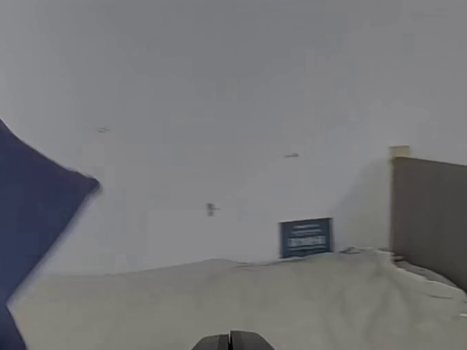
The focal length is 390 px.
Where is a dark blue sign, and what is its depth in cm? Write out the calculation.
Position in the image: (303, 238)
Opposite edges: (280, 240), (331, 235)
Span in pixels = sqrt((331 - 280)^2 + (240 - 235)^2) = 51 px
Actual span ≈ 17.6 cm
Distance = focal length * actual span / span in pixels = 390 * 17.6 / 51 = 134.6 cm
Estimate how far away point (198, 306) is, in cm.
89.3
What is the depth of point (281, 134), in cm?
125.2
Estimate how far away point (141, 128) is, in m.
1.229
